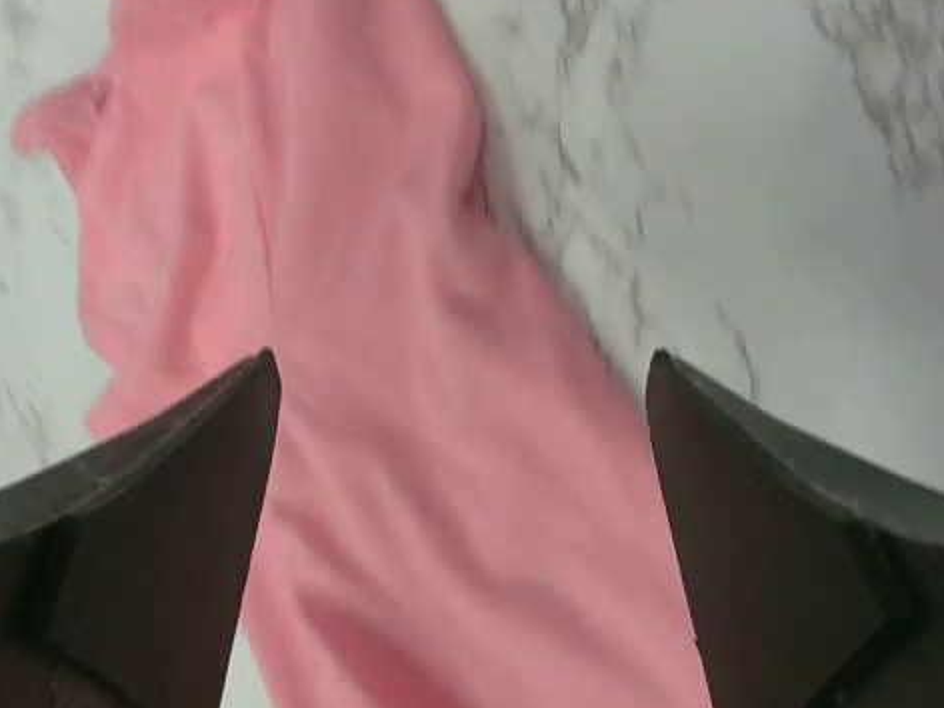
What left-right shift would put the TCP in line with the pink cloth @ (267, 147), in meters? left by 0.071 meters
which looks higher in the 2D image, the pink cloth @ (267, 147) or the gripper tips the pink cloth @ (267, 147)
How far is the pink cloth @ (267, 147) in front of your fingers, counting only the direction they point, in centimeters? 13.7 centimeters
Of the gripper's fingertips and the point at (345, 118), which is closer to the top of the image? the point at (345, 118)
